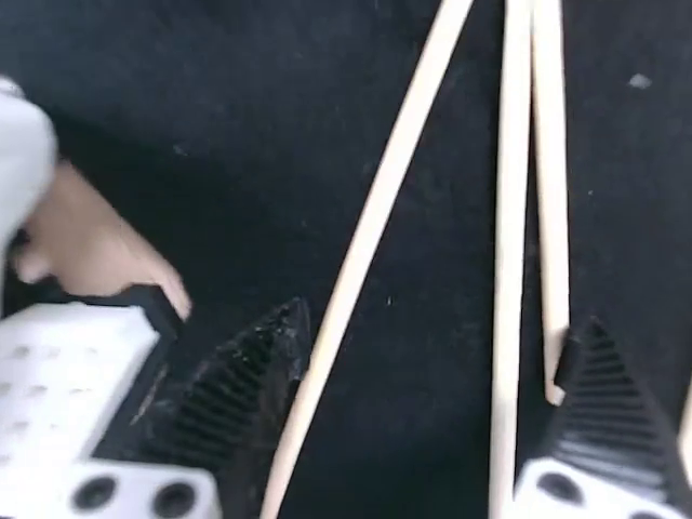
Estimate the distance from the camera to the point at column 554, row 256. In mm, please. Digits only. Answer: 114
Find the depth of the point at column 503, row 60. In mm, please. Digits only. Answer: 106
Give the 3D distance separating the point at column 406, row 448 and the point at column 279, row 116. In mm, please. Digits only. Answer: 90
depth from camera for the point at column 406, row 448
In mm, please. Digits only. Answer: 129
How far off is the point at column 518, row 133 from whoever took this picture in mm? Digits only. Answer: 108
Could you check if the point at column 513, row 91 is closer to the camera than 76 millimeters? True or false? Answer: False
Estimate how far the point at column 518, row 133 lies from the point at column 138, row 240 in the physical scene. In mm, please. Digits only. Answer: 93
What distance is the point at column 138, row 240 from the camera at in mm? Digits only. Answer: 122
